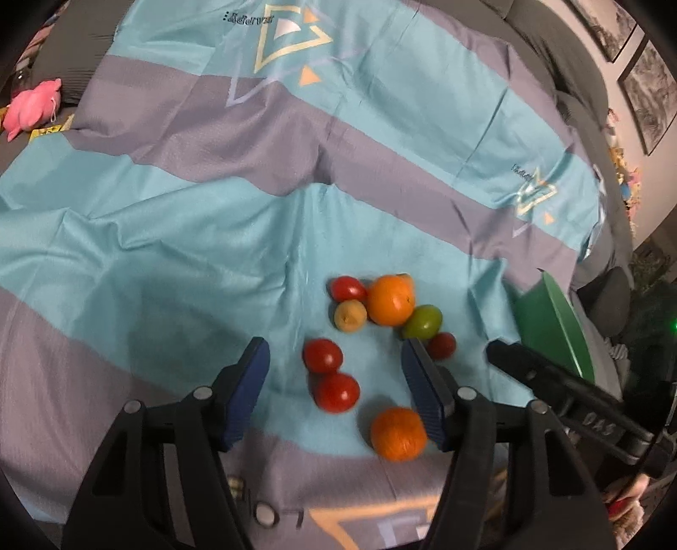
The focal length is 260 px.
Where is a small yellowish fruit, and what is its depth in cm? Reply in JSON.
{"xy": [351, 316], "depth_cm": 19.7}
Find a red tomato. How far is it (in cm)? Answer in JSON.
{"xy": [347, 288], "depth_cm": 21.2}
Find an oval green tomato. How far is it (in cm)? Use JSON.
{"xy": [421, 320], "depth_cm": 21.6}
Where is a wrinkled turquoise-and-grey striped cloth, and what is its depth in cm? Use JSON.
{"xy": [169, 254], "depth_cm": 17.7}
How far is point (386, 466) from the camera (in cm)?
14.0
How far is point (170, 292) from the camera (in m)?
0.161
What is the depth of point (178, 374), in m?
0.133
